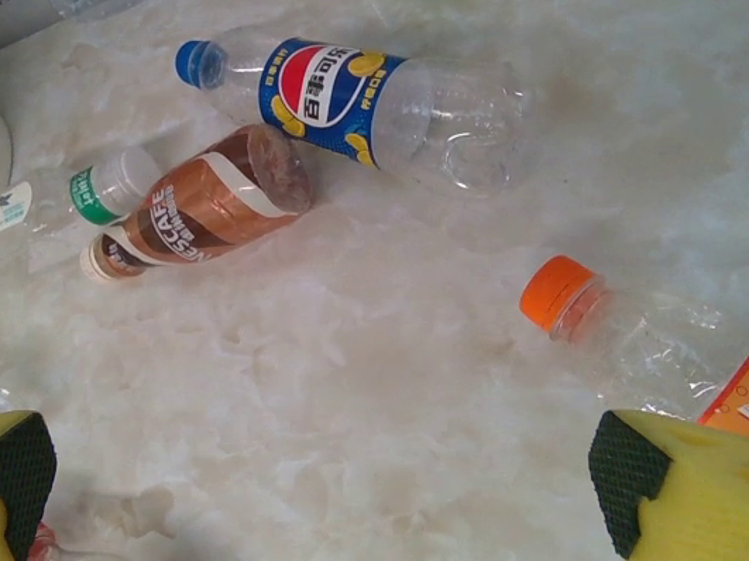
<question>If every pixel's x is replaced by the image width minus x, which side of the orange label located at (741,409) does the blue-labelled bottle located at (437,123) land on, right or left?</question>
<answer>right</answer>
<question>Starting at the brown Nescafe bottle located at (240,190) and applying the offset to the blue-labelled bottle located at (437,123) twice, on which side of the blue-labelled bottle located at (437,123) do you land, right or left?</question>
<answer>right</answer>
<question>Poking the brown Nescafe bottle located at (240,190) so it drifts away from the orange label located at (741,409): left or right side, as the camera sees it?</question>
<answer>right</answer>
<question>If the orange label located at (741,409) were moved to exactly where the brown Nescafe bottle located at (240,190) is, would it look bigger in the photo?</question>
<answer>no</answer>
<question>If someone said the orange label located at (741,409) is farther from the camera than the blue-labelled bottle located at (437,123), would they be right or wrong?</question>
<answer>wrong</answer>
